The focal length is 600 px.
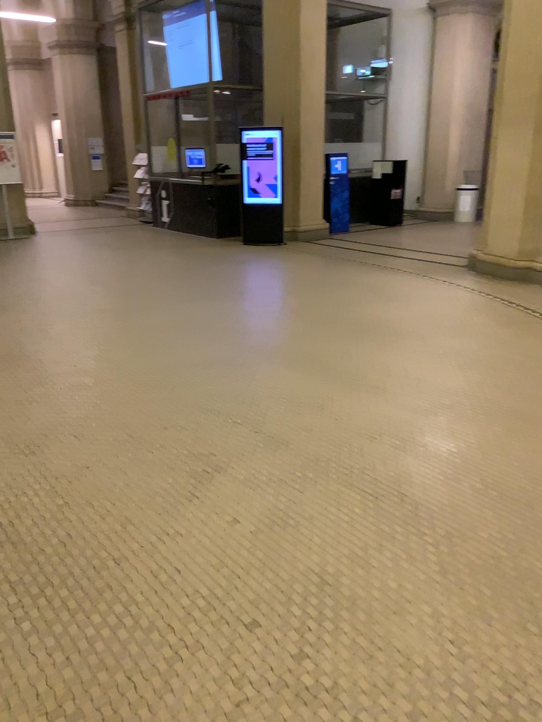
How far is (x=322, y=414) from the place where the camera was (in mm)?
3531

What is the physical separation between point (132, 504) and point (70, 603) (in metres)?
0.61

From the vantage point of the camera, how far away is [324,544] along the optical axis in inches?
93.7

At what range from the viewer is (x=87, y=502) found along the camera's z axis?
2.68 meters

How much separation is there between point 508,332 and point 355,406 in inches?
79.0

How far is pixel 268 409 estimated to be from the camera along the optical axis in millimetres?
3611

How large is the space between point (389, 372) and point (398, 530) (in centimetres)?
183

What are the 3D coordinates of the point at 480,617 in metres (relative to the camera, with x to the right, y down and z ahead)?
(0.70, 0.89, 2.00)

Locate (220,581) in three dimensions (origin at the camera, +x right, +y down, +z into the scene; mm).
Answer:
(-181, 832, 2184)

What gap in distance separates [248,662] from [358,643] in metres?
0.36

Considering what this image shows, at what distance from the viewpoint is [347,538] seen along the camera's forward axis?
7.91ft

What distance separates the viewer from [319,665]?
5.98 feet

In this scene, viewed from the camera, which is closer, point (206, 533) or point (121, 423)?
point (206, 533)

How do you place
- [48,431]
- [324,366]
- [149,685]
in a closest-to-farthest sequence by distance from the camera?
[149,685] < [48,431] < [324,366]

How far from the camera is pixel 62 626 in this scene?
1.98m

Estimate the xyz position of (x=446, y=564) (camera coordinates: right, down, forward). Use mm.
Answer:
(665, 797, 2260)

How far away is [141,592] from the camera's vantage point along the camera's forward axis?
2.13 meters

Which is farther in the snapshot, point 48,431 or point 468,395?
point 468,395

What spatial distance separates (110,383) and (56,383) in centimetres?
37

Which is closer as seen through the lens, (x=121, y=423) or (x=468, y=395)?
(x=121, y=423)

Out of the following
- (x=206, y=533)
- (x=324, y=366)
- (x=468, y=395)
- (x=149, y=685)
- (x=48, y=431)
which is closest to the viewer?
(x=149, y=685)

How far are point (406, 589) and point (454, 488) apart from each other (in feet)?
2.49

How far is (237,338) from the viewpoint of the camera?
4883mm
